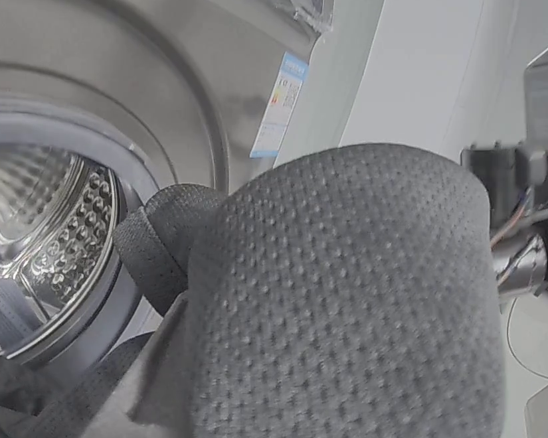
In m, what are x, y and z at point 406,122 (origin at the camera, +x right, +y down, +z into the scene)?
(0.973, -0.646, 2.388)

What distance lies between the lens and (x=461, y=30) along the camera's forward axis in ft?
6.96

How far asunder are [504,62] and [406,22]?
791 millimetres

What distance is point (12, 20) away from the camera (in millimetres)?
114

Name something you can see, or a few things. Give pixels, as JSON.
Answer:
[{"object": "knitted cloth", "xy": [347, 320]}]

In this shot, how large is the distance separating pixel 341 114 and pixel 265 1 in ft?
7.13

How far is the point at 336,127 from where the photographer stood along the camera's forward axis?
7.590 feet

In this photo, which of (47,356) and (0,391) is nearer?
(0,391)

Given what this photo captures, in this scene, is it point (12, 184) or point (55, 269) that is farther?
point (55, 269)

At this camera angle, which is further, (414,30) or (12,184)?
(414,30)

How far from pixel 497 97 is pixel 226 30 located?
105.62 inches

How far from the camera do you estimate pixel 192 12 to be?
0.19m

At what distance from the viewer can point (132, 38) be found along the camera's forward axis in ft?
0.57

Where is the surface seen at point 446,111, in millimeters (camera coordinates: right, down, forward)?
(1258, -691, 2304)

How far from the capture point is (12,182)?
430 millimetres

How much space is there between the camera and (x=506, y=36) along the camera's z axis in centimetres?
208.1

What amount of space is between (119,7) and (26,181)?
429mm

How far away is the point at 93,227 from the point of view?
0.52 metres
